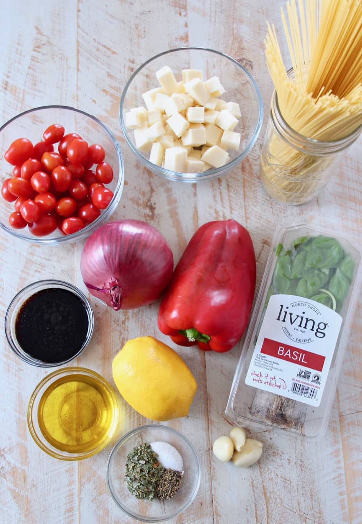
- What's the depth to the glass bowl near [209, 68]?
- ~0.681 m
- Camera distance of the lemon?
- ~0.596 m
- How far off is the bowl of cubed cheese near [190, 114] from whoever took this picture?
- ~0.635 m
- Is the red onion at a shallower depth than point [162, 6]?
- Yep
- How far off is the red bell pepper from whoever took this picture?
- ~0.610 m
